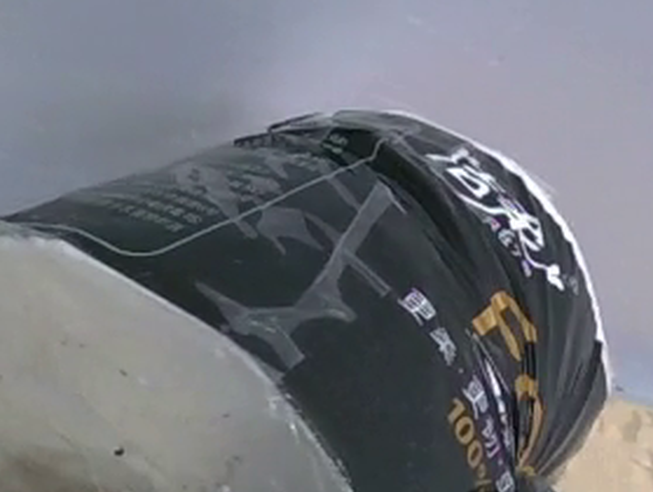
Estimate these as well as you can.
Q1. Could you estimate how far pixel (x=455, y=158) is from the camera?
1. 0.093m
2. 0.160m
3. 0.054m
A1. 2. 0.160m

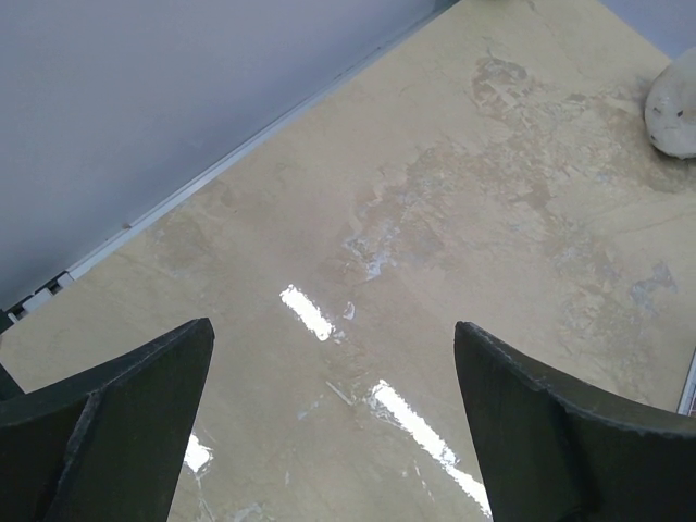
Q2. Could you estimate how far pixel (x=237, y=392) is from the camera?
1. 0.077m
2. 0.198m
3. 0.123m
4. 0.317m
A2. 4. 0.317m

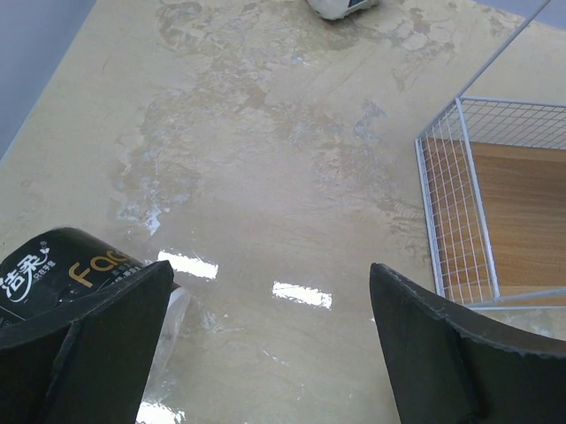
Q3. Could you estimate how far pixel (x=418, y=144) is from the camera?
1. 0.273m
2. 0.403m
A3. 2. 0.403m

